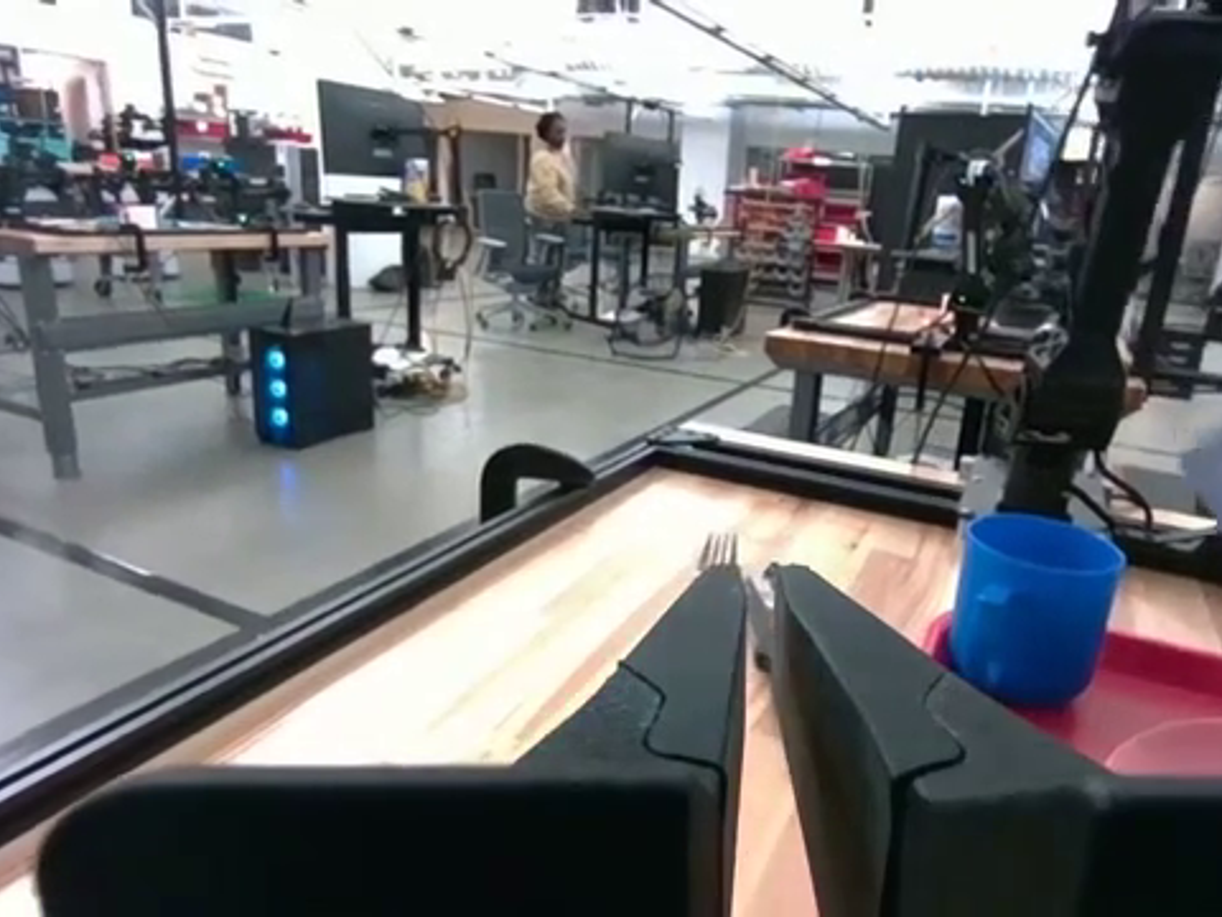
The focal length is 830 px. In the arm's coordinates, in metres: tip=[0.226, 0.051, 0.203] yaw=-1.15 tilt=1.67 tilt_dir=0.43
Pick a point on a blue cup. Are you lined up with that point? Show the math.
Blue cup: at (1039, 571)
Spot straight below the gripper: below the image
Error right in the image ≈ 0.184 m
Error up in the image ≈ 0.314 m
Image right, in the arm's axes = (cos(yaw), sin(yaw)) = (cos(-1.15), sin(-1.15)) = (0.408, -0.913)
Image up, in the arm's axes = (-sin(yaw), cos(yaw)) = (0.913, 0.408)
Move = error right * image right + error up * image up = 0.184 * (0.408, -0.913) + 0.314 * (0.913, 0.408) = (0.362, -0.040) m
Goal = tip + move = (0.226, 0.051) + (0.362, -0.040) = (0.588, 0.011) m
Length of the move = sqrt(0.362^2 + (-0.040)^2) = 0.364 m
Lined up (within 0.02 m)? 0.364 >= 0.02, so no
